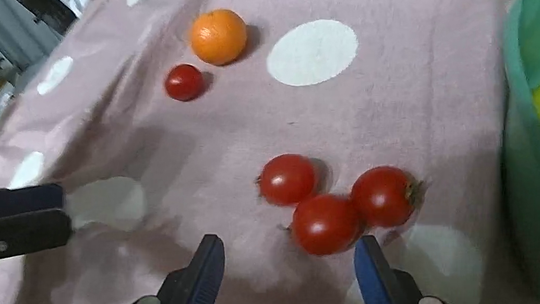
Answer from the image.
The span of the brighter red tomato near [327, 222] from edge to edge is 0.03m.
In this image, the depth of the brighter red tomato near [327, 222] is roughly 0.13m.
